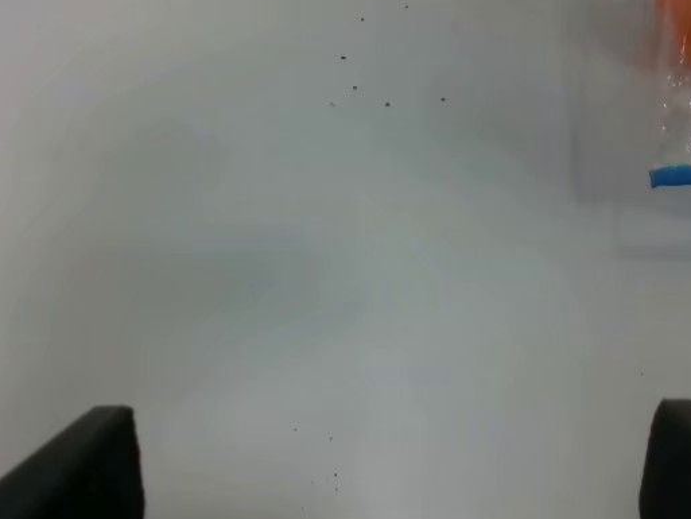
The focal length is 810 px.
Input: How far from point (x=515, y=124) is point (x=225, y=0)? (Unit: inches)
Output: It comes to 8.2 inches.
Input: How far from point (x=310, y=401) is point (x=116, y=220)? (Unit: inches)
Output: It comes to 6.2 inches.
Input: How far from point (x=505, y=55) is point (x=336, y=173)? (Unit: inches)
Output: It comes to 5.4 inches.
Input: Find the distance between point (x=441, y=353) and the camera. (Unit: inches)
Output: Around 15.6 inches.
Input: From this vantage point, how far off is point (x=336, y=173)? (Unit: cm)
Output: Somewhere near 46.9 centimeters.
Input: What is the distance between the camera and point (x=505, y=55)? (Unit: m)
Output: 0.510 meters from the camera.
